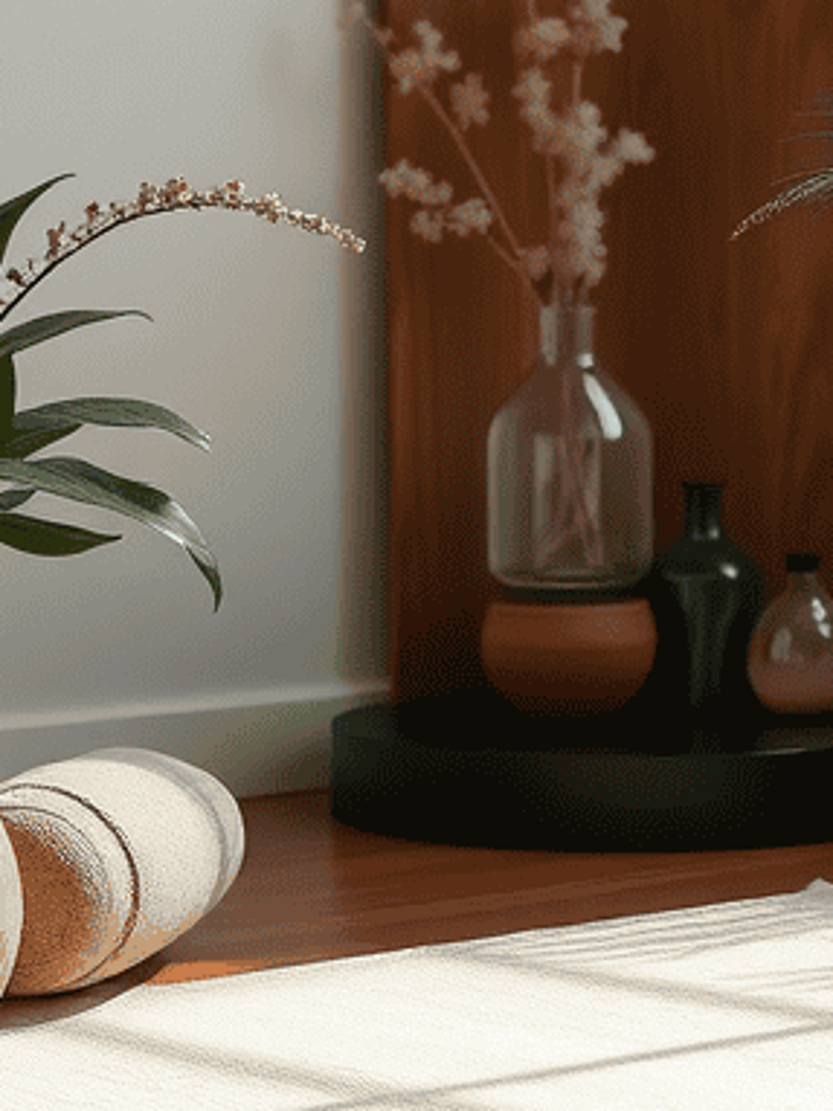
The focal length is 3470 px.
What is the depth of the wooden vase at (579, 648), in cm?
432.8
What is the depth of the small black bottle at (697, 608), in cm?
434.4
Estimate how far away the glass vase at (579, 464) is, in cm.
439.8
